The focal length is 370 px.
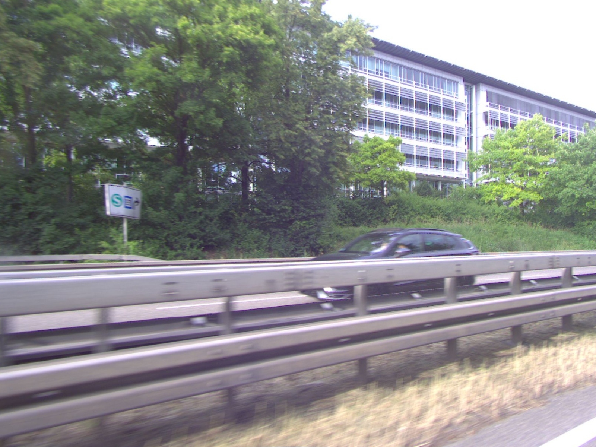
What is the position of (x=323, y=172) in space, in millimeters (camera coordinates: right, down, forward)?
(1363, -2612, 19474)

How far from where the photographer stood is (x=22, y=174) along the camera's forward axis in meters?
13.0

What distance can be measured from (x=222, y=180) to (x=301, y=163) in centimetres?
376

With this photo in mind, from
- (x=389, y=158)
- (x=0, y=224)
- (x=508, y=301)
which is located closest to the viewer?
(x=508, y=301)

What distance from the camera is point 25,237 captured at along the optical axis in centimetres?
1295

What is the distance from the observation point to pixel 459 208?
34591 mm

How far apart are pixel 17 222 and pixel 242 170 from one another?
47.5ft

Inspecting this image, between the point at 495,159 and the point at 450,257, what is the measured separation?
41.7 metres

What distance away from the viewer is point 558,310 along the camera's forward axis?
4.61 meters

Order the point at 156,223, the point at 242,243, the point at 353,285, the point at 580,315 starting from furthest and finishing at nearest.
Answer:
the point at 242,243 > the point at 156,223 > the point at 580,315 > the point at 353,285

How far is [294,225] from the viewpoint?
1788 cm

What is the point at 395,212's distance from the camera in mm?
32144

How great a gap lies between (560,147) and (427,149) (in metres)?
15.2

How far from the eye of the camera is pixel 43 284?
10.6m

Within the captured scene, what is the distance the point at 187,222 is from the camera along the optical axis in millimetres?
15694

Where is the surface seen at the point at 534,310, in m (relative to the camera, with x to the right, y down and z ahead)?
(2.78, 0.99, 4.34)

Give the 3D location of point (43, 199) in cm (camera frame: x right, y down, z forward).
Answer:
(-945, -85, 1353)

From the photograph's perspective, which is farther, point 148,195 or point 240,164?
point 240,164

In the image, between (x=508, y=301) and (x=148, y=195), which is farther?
(x=148, y=195)

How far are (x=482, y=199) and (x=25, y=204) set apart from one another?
41128 millimetres

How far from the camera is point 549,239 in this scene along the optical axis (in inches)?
1191

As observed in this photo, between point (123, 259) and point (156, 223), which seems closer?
point (123, 259)

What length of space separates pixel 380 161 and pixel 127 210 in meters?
21.7
